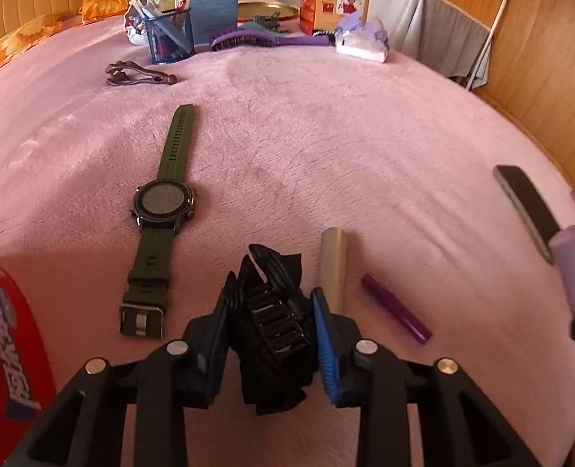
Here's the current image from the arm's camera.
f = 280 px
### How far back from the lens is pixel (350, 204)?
It's about 21.1 centimeters away.

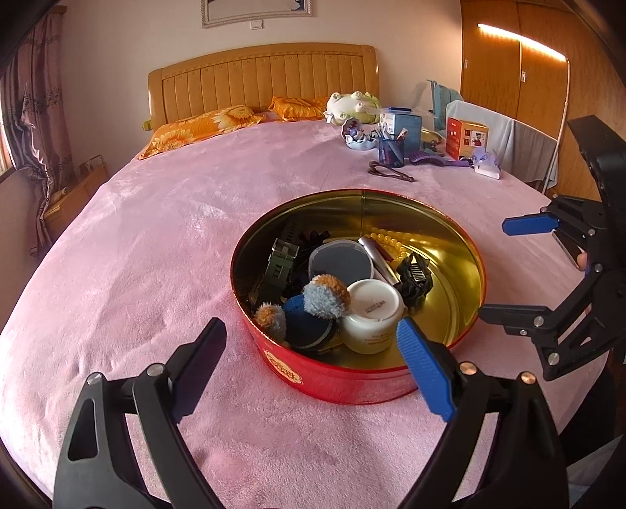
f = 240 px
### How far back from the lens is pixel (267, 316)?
It's about 17.4 centimeters away.

